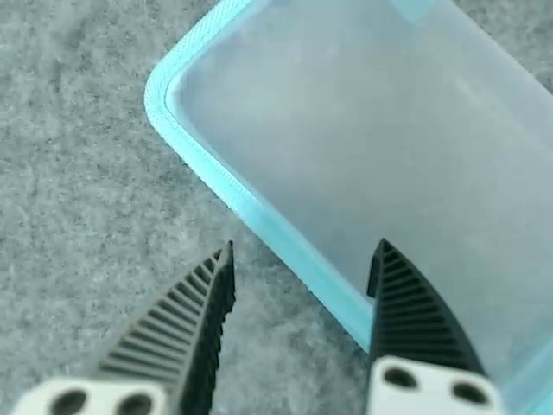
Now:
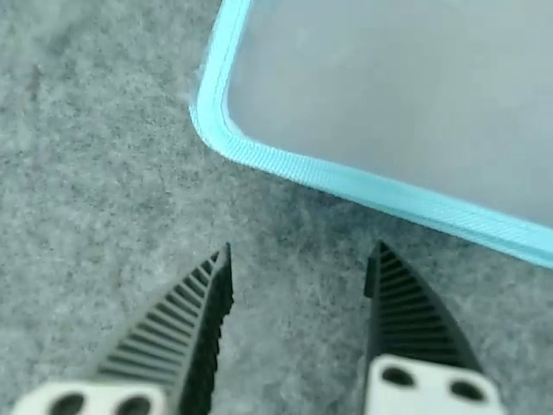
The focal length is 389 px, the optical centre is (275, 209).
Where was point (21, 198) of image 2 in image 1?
[53, 180]
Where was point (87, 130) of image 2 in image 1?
[107, 114]
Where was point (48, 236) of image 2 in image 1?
[81, 213]
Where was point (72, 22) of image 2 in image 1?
[84, 18]
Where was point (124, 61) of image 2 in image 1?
[134, 48]
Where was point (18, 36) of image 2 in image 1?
[38, 36]
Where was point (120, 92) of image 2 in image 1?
[133, 76]
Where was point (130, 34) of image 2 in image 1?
[137, 22]
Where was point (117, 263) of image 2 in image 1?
[144, 232]
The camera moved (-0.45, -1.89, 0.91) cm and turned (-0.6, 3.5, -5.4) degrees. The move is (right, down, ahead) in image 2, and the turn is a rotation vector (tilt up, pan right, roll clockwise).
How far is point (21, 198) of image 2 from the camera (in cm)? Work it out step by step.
In image 1: (53, 180)
Lens distortion: small
With the camera's turn undone = (53, 180) rotated by (0.6, -3.5, 5.4) degrees = (24, 152)
Disparity in y = 152 - 198 = -46 px
Pixels from centre = 152 - 209 = -57 px
Depth = (focal length * move down - pixels from centre * move ahead) / disparity = (389 * (-1.89) - (-57) * 0.91) / (-46) = (-735.21 - (-51.87)) / (-46) = -683.34 / (-46) = 14.9 cm
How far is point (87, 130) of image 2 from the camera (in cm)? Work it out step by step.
In image 1: (107, 114)
Lens distortion: small
With the camera's turn undone = (107, 114) rotated by (0.6, -3.5, 5.4) degrees = (88, 90)
Disparity in y = 90 - 130 = -40 px
Pixels from centre = 90 - 209 = -119 px
Depth = (focal length * move down - pixels from centre * move ahead) / disparity = (389 * (-1.89) - (-119) * 0.91) / (-40) = (-735.21 - (-108.29)) / (-40) = -626.92 / (-40) = 15.7 cm
